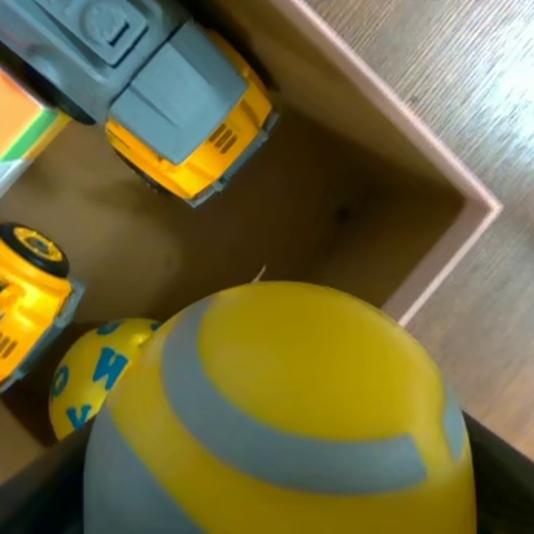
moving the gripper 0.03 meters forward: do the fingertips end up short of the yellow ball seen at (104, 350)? Yes
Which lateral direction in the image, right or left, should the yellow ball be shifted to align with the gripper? Right
